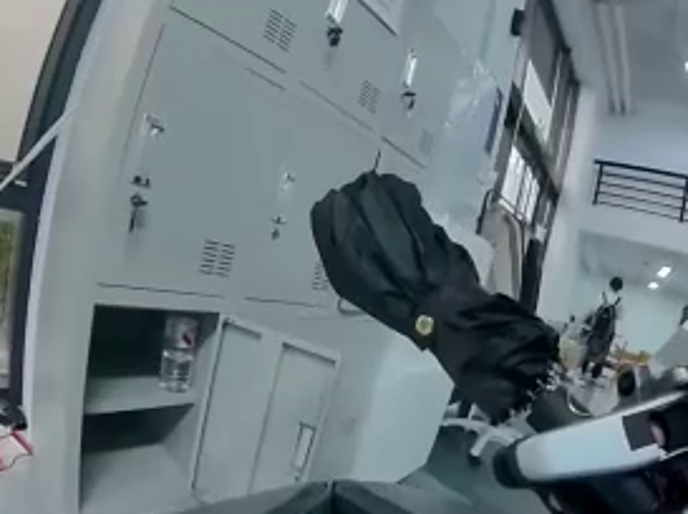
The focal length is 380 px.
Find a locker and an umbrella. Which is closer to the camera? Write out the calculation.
Locker: pixel (195, 182), depth ≈ 62.4 cm
Umbrella: pixel (391, 263), depth ≈ 25.8 cm
Depths: 25.8 < 62.4
Closer to the camera: umbrella
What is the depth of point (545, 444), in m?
0.175
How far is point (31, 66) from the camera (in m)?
0.878
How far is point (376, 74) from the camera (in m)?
0.849
